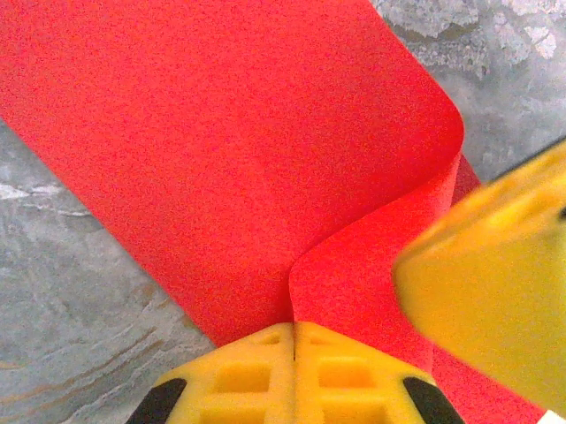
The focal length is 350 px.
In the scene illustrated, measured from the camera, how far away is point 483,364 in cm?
6.3

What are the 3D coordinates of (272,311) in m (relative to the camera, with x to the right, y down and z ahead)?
(-0.004, 0.026, 0.092)

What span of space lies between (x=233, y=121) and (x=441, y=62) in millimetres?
75

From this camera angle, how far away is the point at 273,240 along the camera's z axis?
0.09 m

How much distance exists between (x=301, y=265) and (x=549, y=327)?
0.185ft

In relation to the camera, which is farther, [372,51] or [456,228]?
[372,51]

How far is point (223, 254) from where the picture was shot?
88 millimetres

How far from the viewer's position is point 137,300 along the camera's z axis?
0.08 metres

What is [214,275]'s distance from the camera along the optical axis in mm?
87

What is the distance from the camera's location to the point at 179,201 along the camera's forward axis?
0.08 metres

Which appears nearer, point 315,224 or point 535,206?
point 535,206

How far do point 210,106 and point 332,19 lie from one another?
0.04m

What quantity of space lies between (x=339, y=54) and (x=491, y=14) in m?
0.07

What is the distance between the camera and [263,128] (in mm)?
92

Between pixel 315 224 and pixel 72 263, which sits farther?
pixel 315 224

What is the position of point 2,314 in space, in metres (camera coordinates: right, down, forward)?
(-0.060, 0.021, 0.073)

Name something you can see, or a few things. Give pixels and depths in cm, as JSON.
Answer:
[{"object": "sheet", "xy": [212, 141], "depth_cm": 8.8}]

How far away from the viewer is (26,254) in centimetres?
7.4
